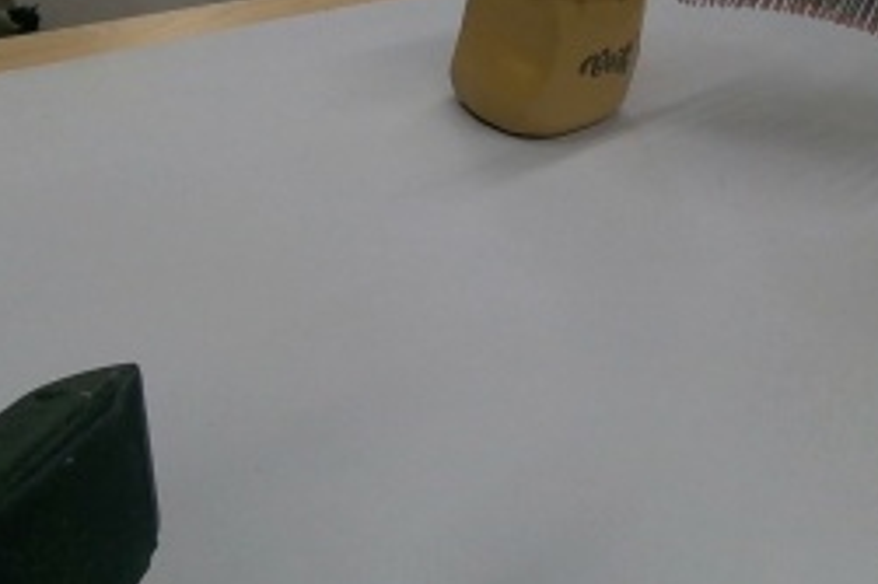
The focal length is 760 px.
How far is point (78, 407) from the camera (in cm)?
7.6
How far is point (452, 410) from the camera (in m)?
0.205
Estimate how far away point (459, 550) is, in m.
0.172
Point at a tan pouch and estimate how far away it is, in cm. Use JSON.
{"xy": [554, 26], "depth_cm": 29.9}
